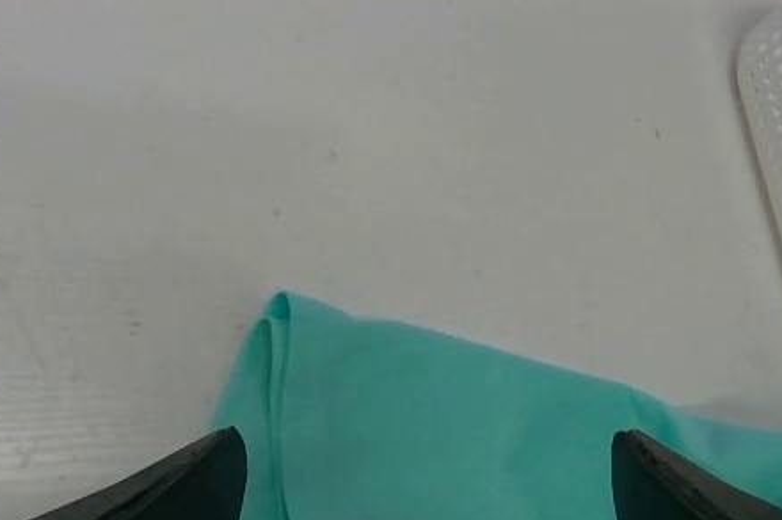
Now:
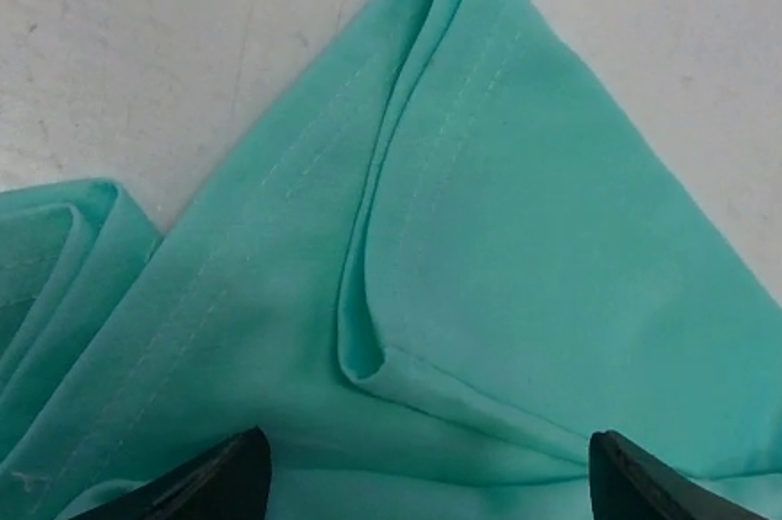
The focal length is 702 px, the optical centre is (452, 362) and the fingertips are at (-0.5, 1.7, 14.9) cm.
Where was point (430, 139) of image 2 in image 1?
[303, 419]
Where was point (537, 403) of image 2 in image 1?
out of view
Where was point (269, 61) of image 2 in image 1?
[191, 422]
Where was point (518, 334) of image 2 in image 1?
[413, 504]
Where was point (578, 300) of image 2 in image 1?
[449, 462]
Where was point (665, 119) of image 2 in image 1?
[471, 307]
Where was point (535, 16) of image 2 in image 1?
[345, 316]
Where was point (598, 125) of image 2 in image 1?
[414, 350]
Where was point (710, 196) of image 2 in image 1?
[528, 336]
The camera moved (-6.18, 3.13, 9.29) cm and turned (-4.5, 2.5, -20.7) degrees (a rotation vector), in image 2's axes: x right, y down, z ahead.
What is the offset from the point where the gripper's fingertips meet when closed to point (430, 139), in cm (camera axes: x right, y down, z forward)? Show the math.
In image 1: (303, 419)
Lens distortion: small
Without the rotation = (303, 419) rotated by (4.5, -2.5, 20.7) degrees = (271, 303)
Parallax in y = 303 - 139 = 164 px
Pixels from centre = 303 - 362 = -59 px
Depth = (focal length * move down - pixels from centre * move ahead) / parallax = (702 * 3.13 - (-59) * 9.29) / 164 = (2197.26 - (-548.11)) / 164 = 2745.37 / 164 = 16.7 cm
Right of the camera = (x - centre x) * depth / focal length = (430 - 452) * 16.7 / 702 = -0.5 cm
Down from the camera = (y - centre y) * depth / focal length = (139 - 362) * 16.7 / 702 = -5.3 cm
From the fingertips = (right, down, depth) - fingertips = (-0.5, -5.3, 16.7) - (-0.5, 1.7, 14.9) = (0.0, -7.0, 1.8) cm
Would the fingertips close on that exact spot? no
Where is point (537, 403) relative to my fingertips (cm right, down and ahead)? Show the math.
In image 1: out of view, so can't triangulate
Depth by eye: about 19.5 cm
Right of the camera = (x - centre x) * depth / focal length = (537 - 452) * 19.5 / 702 = 2.4 cm
Down from the camera = (y - centre y) * depth / focal length = (403 - 362) * 19.5 / 702 = 1.1 cm
From the fingertips = (right, down, depth) - fingertips = (2.4, 1.1, 19.5) - (-0.5, 1.7, 14.9) = (2.9, -0.6, 4.6) cm
Would the fingertips close on that exact spot? no
